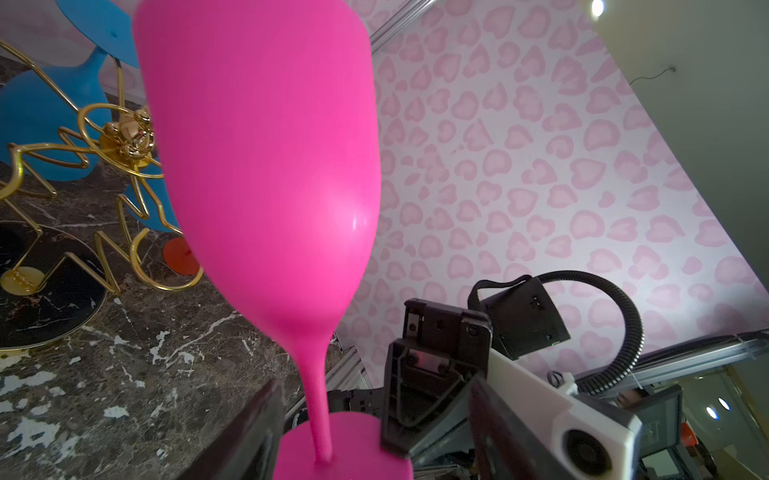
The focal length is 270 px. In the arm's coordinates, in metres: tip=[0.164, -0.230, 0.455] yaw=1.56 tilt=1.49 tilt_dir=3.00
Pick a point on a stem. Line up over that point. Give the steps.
Stem: at (311, 365)
Where the gripper would land: below the picture
Error right in the picture ≈ -0.008 m
Error up in the picture ≈ 0.016 m
Picture right, in the arm's axes = (cos(yaw), sin(yaw)) = (cos(1.56), sin(1.56)) = (0.011, 1.000)
Picture up, in the arm's axes = (-sin(yaw), cos(yaw)) = (-1.000, 0.011)
Move = error right × picture right + error up × picture up = -0.008 × (0.011, 1.000) + 0.016 × (-1.000, 0.011) = (-0.016, -0.008) m
Goal = tip + move = (0.164, -0.230) + (-0.016, -0.008) = (0.148, -0.238) m
Distance to move = √((-0.016)² + (-0.008)²) = 0.018 m
Lined up before the move (within 0.02 m)? 0.018 < 0.02, so yes
